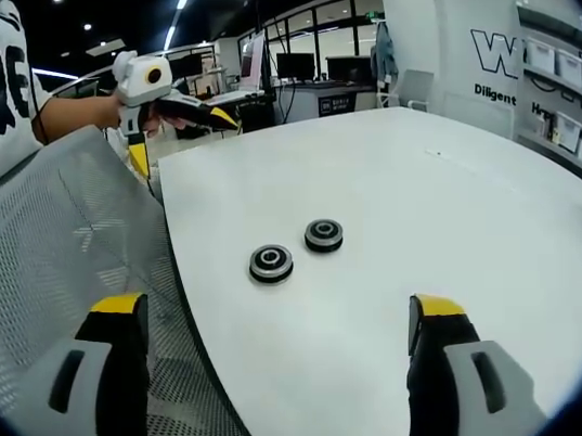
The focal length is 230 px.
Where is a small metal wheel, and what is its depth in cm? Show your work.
Position in the image: (271, 260)
Edge pixels: (249, 263), (292, 263)
Span in pixels = 292 - 249 = 43 px
Real span ≈ 4.2 cm
Depth = focal length * real span / span in pixels = 230 * 4.2 / 43 = 22.5 cm
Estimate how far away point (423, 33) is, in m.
1.45
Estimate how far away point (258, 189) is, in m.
0.39
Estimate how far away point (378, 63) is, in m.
1.90
